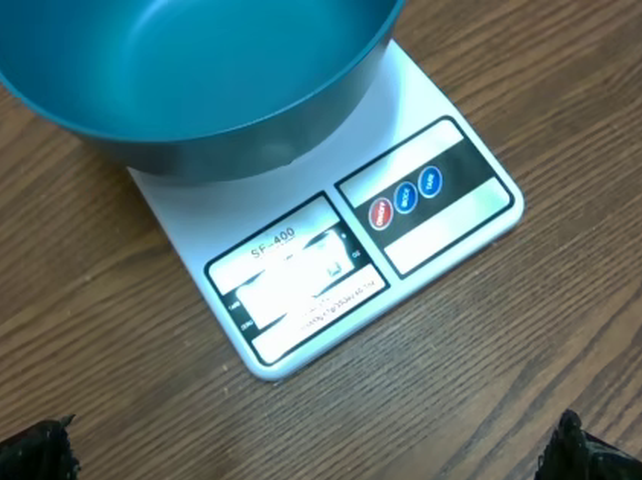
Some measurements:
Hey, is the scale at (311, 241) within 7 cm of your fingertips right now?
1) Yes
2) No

2

